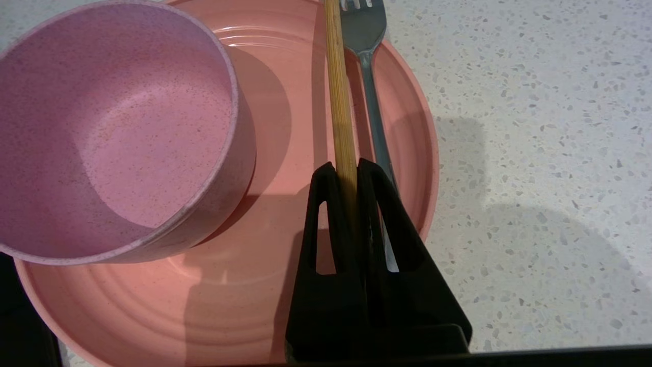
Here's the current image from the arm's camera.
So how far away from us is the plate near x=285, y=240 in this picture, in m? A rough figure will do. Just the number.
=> 0.17
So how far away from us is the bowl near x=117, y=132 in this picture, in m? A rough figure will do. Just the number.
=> 0.18
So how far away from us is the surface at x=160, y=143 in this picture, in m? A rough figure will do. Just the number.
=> 0.18
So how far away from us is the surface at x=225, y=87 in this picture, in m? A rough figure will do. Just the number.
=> 0.18
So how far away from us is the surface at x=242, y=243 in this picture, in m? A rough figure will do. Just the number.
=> 0.17
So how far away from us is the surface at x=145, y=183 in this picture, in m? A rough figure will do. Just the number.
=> 0.17
